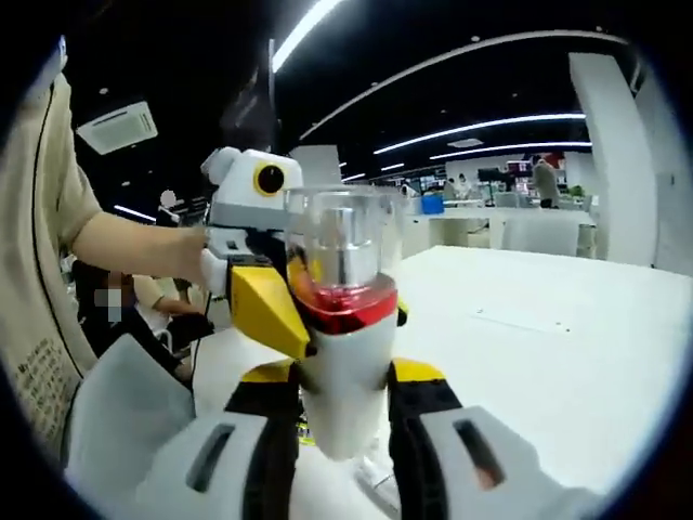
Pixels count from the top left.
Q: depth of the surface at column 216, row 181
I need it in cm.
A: 16.3
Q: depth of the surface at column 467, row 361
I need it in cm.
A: 32.0
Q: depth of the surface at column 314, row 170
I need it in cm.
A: 470.8
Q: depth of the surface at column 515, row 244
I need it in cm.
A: 91.2
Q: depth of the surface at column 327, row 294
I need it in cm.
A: 7.5
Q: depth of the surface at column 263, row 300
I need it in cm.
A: 7.5
